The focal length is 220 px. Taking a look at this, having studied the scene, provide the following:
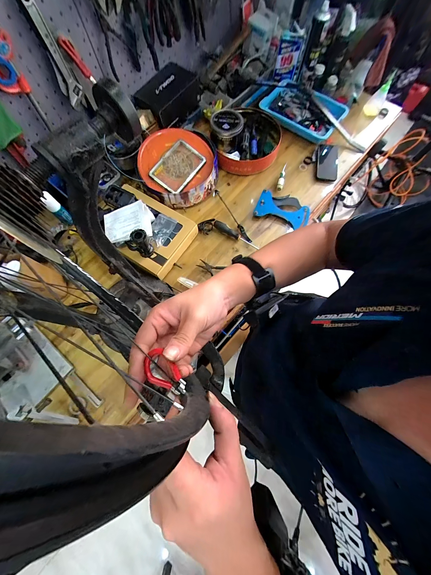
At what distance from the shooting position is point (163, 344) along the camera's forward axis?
259mm

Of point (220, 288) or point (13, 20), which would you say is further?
point (13, 20)

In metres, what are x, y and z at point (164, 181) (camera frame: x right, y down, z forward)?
(-0.182, -0.378, 0.778)

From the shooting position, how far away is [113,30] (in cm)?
63.3

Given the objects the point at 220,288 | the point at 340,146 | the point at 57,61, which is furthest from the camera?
the point at 340,146

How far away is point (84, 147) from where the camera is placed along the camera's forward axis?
23.5 centimetres

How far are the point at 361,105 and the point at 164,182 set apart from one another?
3.304ft

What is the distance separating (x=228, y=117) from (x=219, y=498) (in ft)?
3.42

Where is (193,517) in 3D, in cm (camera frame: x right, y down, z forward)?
(-1.5, 15.0, 14.3)

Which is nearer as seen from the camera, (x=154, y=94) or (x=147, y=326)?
(x=147, y=326)

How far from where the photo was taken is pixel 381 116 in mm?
1054

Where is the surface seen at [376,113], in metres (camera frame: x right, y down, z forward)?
(0.768, -0.830, 1.045)

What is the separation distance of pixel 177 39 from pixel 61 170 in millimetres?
924

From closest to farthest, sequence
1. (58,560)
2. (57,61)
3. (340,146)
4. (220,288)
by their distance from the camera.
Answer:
(220,288) → (57,61) → (340,146) → (58,560)

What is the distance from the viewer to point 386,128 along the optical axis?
105.4 cm

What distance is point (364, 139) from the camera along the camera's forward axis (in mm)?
1101

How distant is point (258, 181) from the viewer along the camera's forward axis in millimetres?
889

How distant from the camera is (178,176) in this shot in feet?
2.61

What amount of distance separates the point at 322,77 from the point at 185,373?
1477 millimetres

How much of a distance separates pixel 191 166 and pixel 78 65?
0.39 m

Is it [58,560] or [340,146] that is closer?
[340,146]

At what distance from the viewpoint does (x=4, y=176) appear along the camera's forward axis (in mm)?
651

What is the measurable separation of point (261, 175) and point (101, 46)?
633 mm
